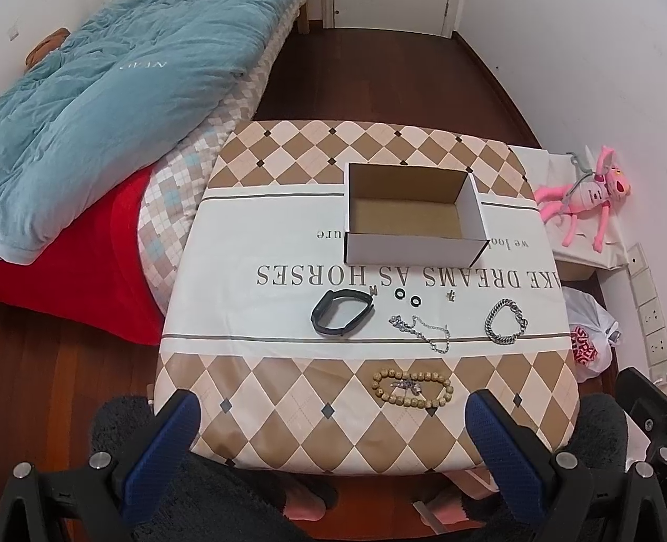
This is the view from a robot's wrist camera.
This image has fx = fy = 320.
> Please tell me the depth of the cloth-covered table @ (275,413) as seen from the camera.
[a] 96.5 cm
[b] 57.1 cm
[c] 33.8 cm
[c] 33.8 cm
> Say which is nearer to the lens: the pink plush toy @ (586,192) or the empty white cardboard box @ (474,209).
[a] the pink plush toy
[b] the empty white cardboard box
[b] the empty white cardboard box
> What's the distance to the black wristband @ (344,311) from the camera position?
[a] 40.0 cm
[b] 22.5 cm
[a] 40.0 cm
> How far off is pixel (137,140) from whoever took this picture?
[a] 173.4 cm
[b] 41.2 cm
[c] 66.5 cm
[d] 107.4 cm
[b] 41.2 cm
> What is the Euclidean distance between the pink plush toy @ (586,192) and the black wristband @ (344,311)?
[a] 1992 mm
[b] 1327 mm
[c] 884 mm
[c] 884 mm
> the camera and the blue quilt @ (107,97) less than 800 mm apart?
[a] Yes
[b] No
[a] Yes
